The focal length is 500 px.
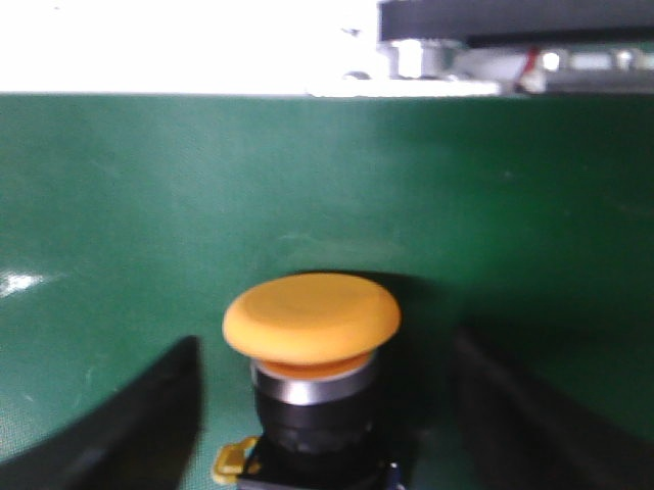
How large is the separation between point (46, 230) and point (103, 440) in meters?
0.09

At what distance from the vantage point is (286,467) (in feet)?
0.36

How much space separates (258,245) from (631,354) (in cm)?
9.1

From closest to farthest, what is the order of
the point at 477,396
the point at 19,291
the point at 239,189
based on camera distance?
1. the point at 477,396
2. the point at 239,189
3. the point at 19,291

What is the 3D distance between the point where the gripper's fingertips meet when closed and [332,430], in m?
0.01

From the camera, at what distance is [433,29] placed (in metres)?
0.12

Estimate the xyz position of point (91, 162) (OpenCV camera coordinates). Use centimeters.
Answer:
(-6.3, -1.9, 13.7)

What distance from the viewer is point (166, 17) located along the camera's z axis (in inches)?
6.35

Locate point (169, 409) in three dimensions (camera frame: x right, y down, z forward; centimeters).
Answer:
(-2.8, 3.2, 9.1)

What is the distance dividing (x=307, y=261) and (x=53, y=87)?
0.371ft

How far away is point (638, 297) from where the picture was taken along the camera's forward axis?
11.2 cm

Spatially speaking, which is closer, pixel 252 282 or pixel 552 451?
pixel 552 451

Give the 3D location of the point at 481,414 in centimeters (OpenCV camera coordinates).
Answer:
(3.0, 3.5, 9.8)

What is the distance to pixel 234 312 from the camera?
110 mm

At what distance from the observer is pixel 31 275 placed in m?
0.15

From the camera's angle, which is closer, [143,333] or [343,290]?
[343,290]

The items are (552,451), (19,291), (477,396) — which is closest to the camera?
(552,451)

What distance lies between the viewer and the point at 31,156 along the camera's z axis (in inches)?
5.57

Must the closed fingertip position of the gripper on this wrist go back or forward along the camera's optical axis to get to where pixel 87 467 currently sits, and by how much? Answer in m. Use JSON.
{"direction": "back", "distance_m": 0.050}

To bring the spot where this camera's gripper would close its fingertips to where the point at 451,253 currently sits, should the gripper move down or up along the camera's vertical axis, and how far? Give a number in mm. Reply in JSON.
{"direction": "up", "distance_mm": 27}

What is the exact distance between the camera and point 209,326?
13.9 centimetres

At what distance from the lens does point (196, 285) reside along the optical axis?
13.7cm

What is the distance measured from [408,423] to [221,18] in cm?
13.0

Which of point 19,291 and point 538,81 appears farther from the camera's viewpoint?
point 19,291

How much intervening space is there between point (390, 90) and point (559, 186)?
4.4cm

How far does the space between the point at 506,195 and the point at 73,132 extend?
0.11m

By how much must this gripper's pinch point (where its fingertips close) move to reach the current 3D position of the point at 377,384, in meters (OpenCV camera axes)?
(0.009, 0.002, -0.005)
